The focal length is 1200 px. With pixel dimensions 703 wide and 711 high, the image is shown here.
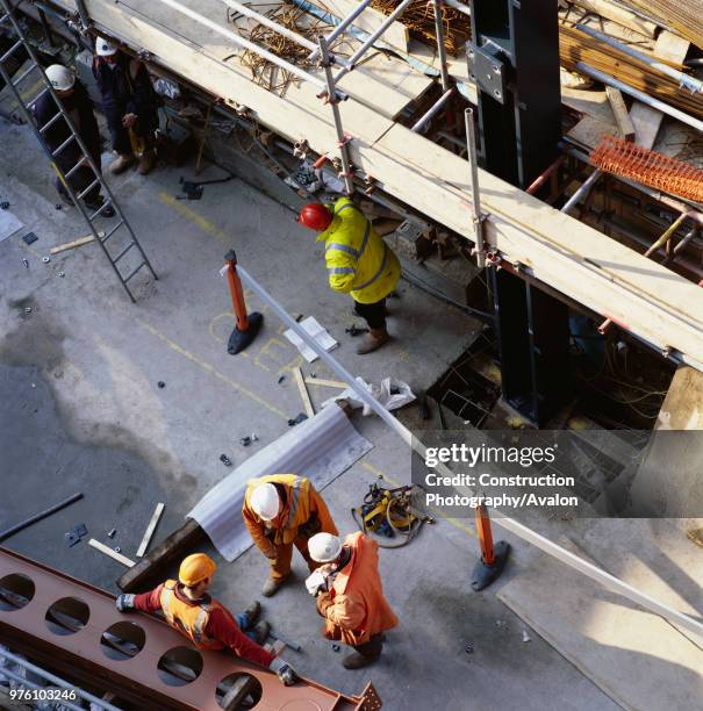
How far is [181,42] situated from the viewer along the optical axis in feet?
40.5

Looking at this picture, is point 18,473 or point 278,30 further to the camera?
point 18,473

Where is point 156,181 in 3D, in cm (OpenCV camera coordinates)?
(-253, -225, 1556)

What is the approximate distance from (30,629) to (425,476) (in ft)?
14.0

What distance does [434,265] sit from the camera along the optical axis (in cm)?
1401

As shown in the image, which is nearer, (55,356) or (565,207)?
(565,207)

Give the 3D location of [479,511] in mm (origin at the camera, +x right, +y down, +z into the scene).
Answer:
(1167, 1427, 10977)

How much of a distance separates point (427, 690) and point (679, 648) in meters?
2.37

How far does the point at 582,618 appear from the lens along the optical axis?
37.6 feet

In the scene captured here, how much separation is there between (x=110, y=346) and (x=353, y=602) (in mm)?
5377

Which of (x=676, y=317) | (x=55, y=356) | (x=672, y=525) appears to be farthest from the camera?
(x=55, y=356)

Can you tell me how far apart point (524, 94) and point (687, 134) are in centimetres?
168

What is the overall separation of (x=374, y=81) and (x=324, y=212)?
1394 millimetres

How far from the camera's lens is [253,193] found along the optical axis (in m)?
15.3

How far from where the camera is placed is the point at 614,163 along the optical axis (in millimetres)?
10438

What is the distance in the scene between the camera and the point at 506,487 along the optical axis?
1273 centimetres

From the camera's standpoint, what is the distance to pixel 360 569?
1024 cm

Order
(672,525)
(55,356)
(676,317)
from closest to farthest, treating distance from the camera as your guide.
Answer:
(676,317) < (672,525) < (55,356)

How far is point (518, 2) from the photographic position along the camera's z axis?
932 cm

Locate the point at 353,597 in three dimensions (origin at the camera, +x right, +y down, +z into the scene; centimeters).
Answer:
(2, 205, 1019)

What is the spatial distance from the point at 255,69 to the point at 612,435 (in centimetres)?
555

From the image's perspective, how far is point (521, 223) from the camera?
10.3 meters

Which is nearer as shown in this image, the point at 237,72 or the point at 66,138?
the point at 237,72
